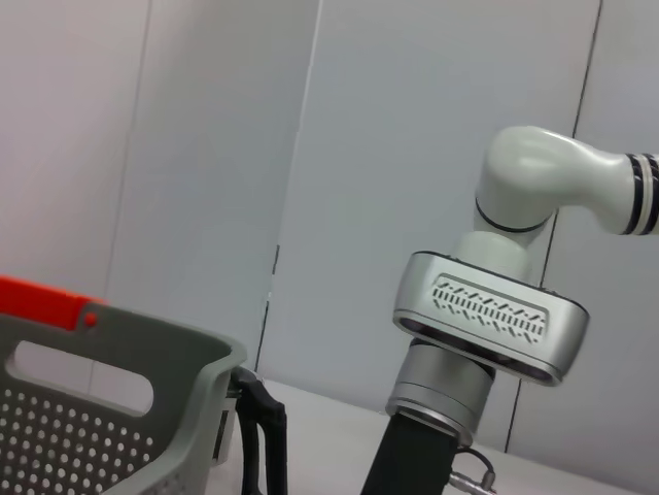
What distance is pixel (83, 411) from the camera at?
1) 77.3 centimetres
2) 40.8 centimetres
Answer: 2) 40.8 centimetres
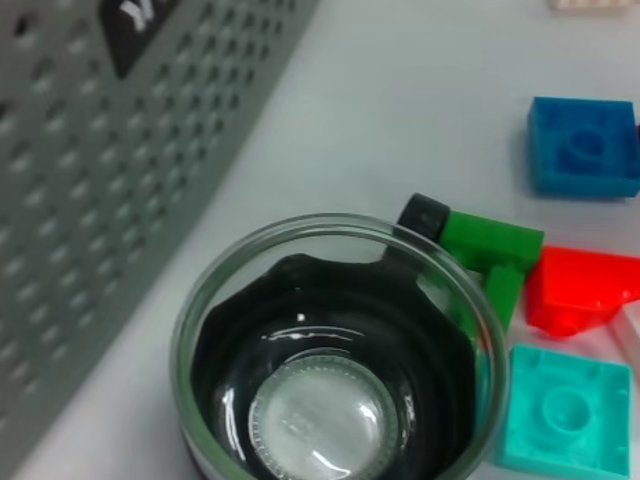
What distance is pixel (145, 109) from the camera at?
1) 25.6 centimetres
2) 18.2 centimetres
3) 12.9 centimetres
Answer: 2) 18.2 centimetres
